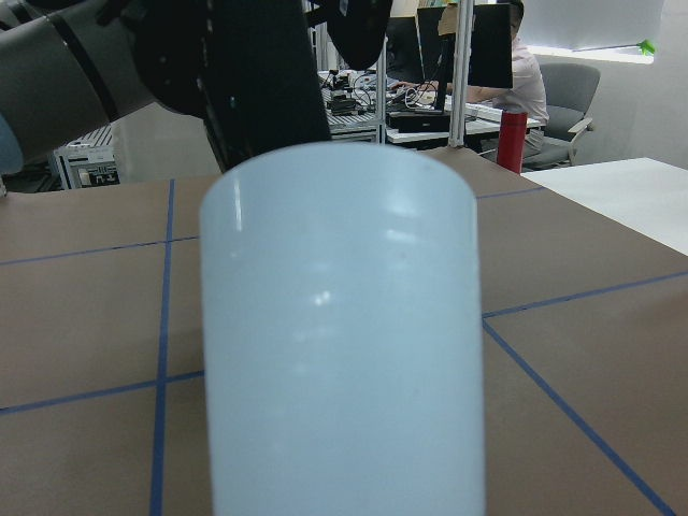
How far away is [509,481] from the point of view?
0.428 metres

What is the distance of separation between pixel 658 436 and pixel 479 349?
44.0 centimetres

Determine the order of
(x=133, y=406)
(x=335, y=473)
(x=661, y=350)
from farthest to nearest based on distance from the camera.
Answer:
(x=661, y=350) → (x=133, y=406) → (x=335, y=473)

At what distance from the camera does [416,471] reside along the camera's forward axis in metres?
0.114

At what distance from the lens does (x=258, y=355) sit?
0.119m

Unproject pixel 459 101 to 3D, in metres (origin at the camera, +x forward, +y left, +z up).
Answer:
(1.347, -0.310, 0.420)

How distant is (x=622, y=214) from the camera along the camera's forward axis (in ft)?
3.954

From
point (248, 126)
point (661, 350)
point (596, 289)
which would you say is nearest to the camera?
point (248, 126)

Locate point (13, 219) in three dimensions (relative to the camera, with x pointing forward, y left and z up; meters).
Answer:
(1.030, 0.690, 0.076)

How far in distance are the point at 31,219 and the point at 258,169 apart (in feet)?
3.598

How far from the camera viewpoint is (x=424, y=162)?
0.433ft

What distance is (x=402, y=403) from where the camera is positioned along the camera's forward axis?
0.378ft

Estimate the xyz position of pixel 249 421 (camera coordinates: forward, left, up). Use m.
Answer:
(0.118, 0.023, -0.039)

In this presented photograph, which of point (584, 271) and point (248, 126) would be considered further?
point (584, 271)

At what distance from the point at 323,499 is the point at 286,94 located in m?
0.156

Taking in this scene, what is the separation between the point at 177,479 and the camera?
44.2cm

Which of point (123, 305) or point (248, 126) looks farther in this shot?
point (123, 305)

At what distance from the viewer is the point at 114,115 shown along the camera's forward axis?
0.352m

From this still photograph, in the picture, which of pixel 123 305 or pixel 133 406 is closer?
pixel 133 406

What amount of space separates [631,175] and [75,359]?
150.1 cm

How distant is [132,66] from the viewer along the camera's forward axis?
0.333 meters

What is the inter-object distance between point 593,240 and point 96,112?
792mm
